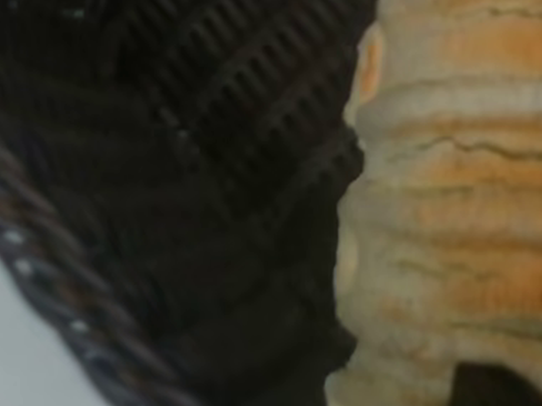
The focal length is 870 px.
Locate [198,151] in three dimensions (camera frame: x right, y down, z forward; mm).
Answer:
(-23, -16, 273)

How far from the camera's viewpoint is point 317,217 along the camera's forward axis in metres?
0.262

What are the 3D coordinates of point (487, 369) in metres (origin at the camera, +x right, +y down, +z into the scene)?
(0.030, 0.023, 0.125)

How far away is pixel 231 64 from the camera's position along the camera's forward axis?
27.8 centimetres

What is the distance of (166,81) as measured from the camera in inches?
11.01

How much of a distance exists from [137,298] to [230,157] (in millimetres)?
89

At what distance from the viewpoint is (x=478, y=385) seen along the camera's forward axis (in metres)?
0.118

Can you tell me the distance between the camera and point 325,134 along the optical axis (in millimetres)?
267

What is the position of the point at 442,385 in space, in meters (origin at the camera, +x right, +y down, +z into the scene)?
(0.024, 0.026, 0.126)

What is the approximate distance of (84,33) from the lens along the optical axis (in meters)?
0.284

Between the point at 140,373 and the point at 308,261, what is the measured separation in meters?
0.100

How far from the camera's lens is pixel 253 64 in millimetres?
277

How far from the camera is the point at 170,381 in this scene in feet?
0.553

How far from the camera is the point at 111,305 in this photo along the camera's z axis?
17.4 centimetres
